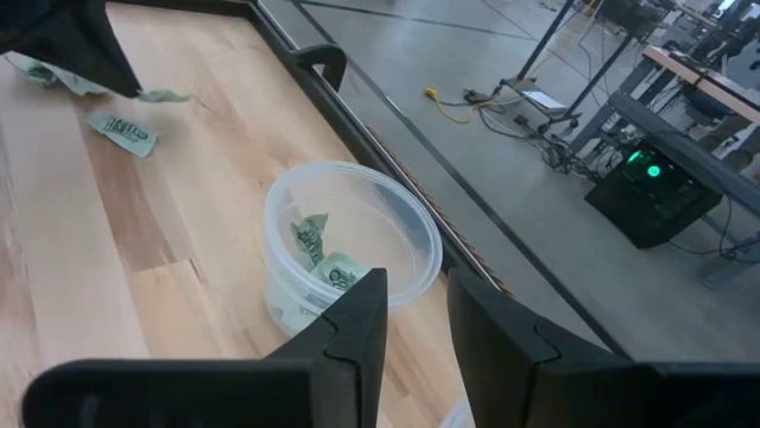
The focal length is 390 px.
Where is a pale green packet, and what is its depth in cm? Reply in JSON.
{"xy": [133, 136], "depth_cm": 31.1}
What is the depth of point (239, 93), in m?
0.41
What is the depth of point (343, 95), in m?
2.25
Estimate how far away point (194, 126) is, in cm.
34.9
